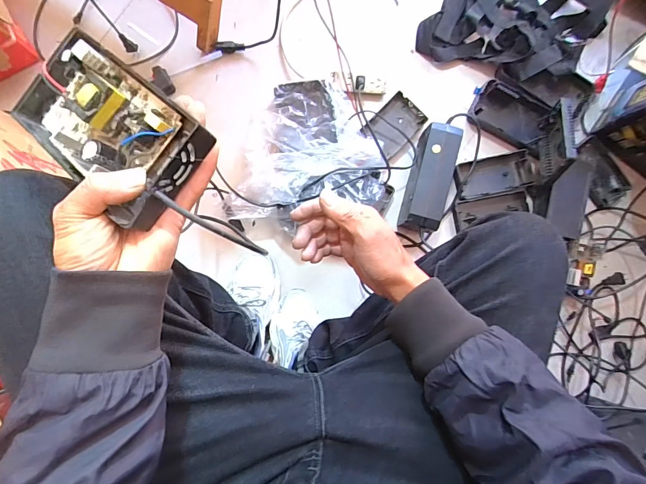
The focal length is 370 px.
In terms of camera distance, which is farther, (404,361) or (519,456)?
(404,361)

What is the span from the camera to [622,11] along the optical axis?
812 mm

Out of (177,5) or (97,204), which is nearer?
(97,204)

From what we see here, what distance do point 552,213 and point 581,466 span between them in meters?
0.64

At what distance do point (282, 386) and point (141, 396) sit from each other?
143 millimetres

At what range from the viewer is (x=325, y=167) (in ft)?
2.32

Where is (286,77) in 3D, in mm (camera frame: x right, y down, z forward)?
(-80, -358, 798)

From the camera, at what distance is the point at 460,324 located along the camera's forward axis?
1.169 ft

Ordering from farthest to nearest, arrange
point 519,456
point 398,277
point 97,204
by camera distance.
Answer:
point 398,277
point 519,456
point 97,204

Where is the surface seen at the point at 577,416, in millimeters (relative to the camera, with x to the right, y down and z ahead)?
(206, 142, 298)

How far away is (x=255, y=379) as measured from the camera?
0.36 metres

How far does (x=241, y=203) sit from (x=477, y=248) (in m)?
0.46

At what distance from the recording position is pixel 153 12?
0.80m

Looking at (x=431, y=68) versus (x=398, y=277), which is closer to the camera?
(x=398, y=277)

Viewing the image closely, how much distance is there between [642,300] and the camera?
0.79 meters

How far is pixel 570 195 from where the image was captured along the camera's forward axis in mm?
768

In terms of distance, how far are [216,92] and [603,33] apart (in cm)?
85.5

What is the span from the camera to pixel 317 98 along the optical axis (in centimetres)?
77.9

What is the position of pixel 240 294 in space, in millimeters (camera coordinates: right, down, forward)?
(-159, 102, 705)

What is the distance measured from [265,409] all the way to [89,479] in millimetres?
151

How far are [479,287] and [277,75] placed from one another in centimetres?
63.1

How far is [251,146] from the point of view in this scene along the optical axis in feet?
2.54

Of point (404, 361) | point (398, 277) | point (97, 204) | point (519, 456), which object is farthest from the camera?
point (404, 361)
